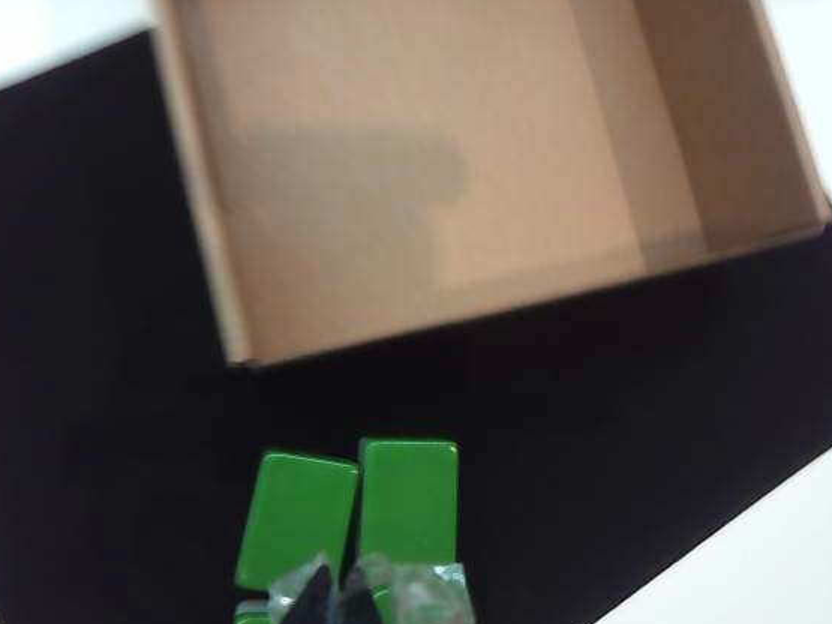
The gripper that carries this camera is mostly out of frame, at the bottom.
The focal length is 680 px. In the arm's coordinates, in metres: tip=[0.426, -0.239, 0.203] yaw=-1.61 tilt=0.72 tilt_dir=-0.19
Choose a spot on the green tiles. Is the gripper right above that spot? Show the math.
Green tiles: pixel (407, 503)
Spot straight below the gripper: (319, 520)
Error right in the image ~ 0.029 m
Error up in the image ~ 0.006 m
Image right, in the arm's axes = (cos(yaw), sin(yaw)) = (cos(-1.61), sin(-1.61)) = (-0.039, -0.999)
Image up, in the arm's axes = (-sin(yaw), cos(yaw)) = (0.999, -0.039)
Move = error right * image right + error up * image up = 0.029 * (-0.039, -0.999) + 0.006 * (0.999, -0.039) = (0.005, -0.029) m
New position = tip + move = (0.426, -0.239) + (0.005, -0.029) = (0.431, -0.268) m
Distance to move = sqrt(0.005**2 + (-0.029)**2) = 0.029 m
Lined up (within 0.02 m)? 0.029 >= 0.02, so no
